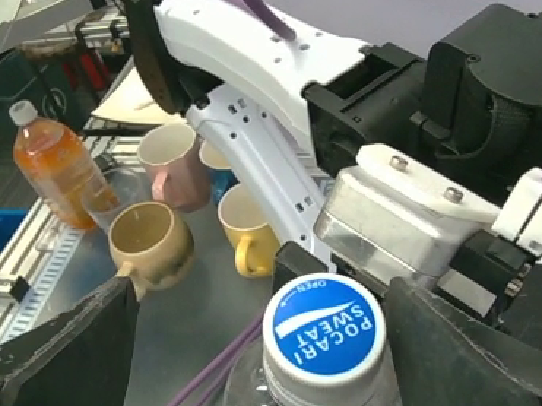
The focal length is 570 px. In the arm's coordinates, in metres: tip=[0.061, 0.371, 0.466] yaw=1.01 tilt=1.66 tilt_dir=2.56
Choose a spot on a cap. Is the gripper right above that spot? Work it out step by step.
Cap: at (323, 320)
Where the gripper would land: below the picture
Gap right in the picture ≈ 0.017 m
Gap up in the picture ≈ -0.016 m, after correcting for the viewing angle (in raw pixels, the point is above the landing spot)
Picture right, in the arm's axes = (cos(yaw), sin(yaw)) = (cos(1.01), sin(1.01)) = (0.532, 0.847)
Picture up, in the arm's axes = (-sin(yaw), cos(yaw)) = (-0.847, 0.532)
Move = gap right × picture right + gap up × picture up = 0.017 × (0.532, 0.847) + (-0.016) × (-0.847, 0.532) = (0.023, 0.006) m
Target = tip + move = (0.061, 0.371) + (0.023, 0.006) = (0.084, 0.377) m
Length of the move = √(0.023² + 0.006²) = 0.024 m
Lined up (within 0.02 m)? 0.024 ≥ 0.02, so no
